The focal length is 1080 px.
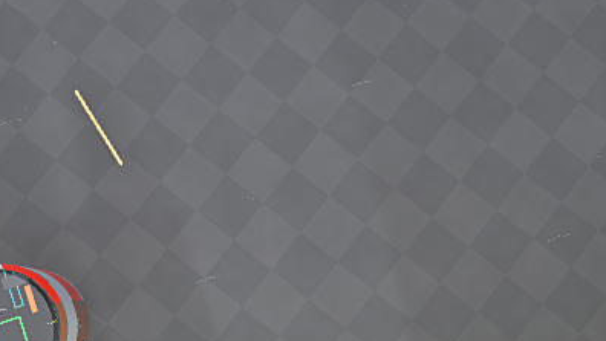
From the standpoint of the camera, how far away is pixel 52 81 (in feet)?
2.318

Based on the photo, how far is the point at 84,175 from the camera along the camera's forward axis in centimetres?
70.1

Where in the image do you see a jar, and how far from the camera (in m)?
(8,329), 0.559 m

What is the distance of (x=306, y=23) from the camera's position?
2.381 ft

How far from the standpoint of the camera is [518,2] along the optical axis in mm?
740

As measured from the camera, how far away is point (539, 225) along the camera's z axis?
0.723 metres

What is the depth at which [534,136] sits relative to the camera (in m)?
0.730
